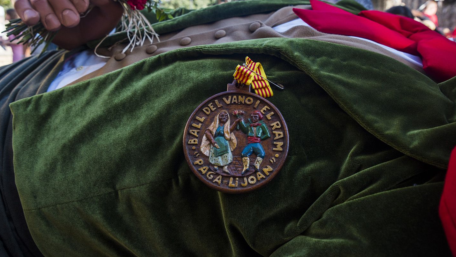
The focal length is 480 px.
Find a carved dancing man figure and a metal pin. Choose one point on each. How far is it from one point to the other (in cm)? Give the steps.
Carved dancing man figure: at (254, 139), depth ≈ 49.4 cm
Metal pin: at (264, 78), depth ≈ 52.3 cm
Gap in the image plane ≈ 6.5 cm
Depth gap = 52.3 - 49.4 = 2.9 cm
Total distance = √(gap in the image plane² + depth gap²) = √(6.5² + 2.9²) = 7.1 cm
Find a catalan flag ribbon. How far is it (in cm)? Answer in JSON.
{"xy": [254, 77], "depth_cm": 51.8}
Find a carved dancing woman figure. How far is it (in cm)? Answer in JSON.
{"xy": [219, 141], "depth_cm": 49.6}
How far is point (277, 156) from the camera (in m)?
0.481
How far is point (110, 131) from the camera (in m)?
0.544
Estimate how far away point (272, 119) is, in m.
0.499
